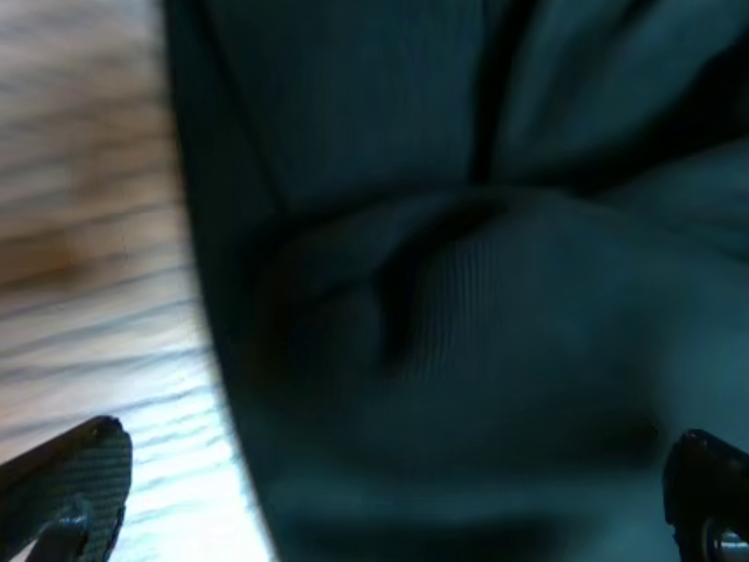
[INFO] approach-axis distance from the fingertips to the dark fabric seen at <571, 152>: 6.9cm.
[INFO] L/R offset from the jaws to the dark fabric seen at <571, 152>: Right by 4.4cm.
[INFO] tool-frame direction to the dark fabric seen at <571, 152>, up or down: Up.
